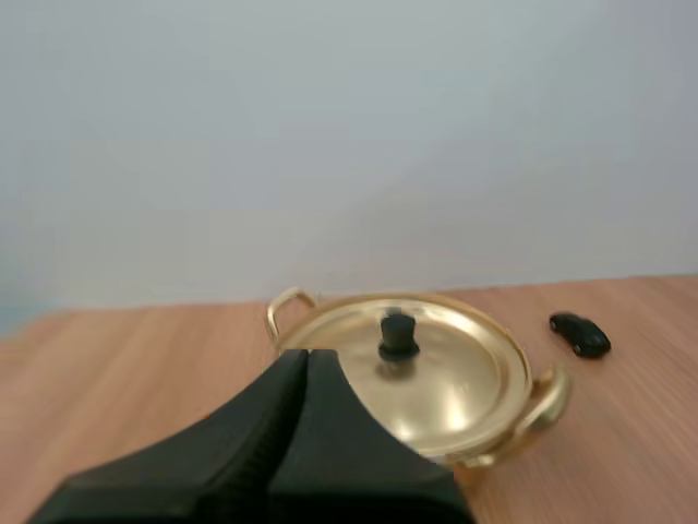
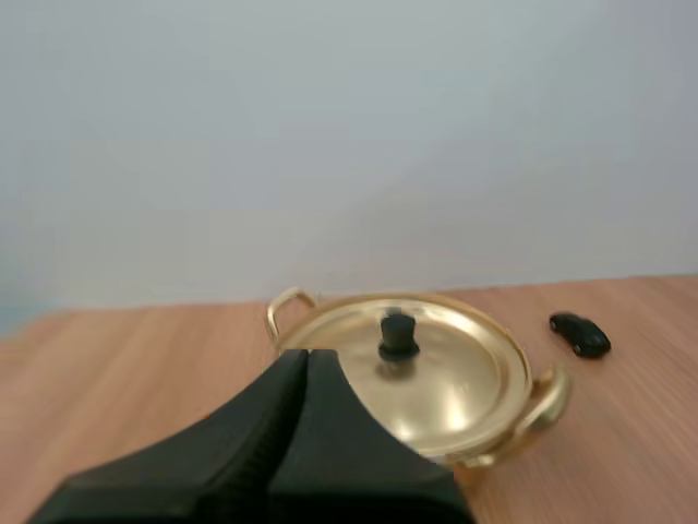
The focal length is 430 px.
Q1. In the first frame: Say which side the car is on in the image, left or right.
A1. right

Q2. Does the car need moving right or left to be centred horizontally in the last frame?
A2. left

